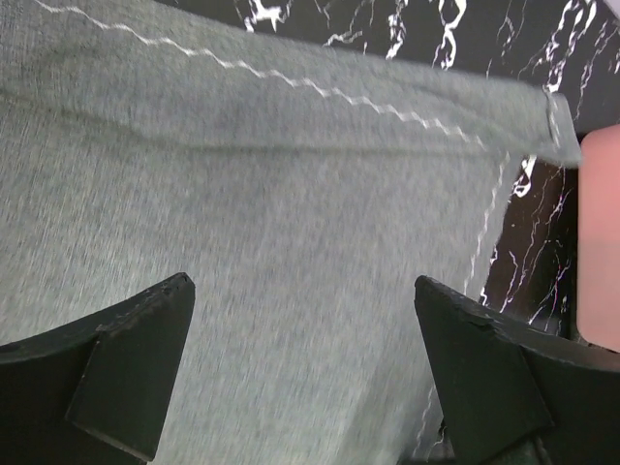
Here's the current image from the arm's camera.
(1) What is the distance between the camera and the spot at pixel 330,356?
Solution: It's 11.9 inches away.
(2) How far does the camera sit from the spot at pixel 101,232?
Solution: The camera is 8.8 inches from the spot at pixel 101,232.
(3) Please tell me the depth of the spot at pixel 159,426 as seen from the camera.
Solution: About 4.6 inches.
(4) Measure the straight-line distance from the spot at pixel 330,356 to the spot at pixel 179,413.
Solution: About 4.7 inches apart.
